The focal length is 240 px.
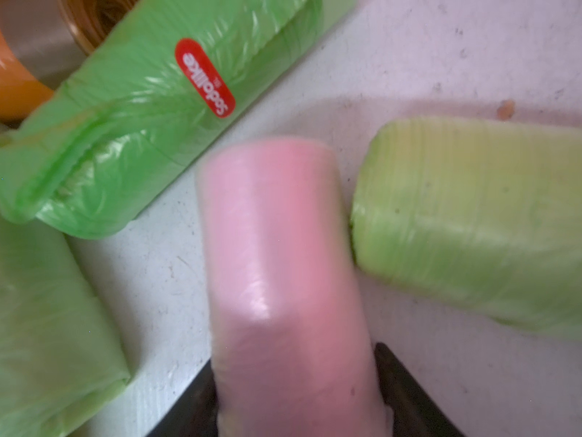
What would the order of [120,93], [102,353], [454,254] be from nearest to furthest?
[454,254], [120,93], [102,353]

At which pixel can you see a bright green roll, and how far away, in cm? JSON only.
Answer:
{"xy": [122, 124], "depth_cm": 8.2}

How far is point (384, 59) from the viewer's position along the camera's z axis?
103mm

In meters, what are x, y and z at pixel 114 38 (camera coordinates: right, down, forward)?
(-0.059, -0.056, 0.084)

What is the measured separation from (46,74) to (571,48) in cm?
20.5

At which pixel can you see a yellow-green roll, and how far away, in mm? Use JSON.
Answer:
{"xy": [493, 233], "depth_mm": 57}

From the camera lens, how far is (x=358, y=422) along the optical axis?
7.0 cm

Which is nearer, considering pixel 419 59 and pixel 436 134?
pixel 436 134

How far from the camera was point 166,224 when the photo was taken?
120 mm

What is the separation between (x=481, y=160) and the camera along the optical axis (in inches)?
2.35

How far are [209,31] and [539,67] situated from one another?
12.3cm

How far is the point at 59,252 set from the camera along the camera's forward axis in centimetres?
11.2

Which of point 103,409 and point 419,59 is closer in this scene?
point 419,59

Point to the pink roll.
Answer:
(284,264)

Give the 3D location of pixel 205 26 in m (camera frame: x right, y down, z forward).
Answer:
(-0.027, -0.056, 0.078)

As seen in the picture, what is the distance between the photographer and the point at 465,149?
6.2cm

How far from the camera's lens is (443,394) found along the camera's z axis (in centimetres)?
9.3

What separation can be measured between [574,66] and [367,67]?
0.251 ft

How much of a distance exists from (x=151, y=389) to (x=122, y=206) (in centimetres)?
8.3

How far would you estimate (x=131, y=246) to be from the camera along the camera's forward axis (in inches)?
4.86
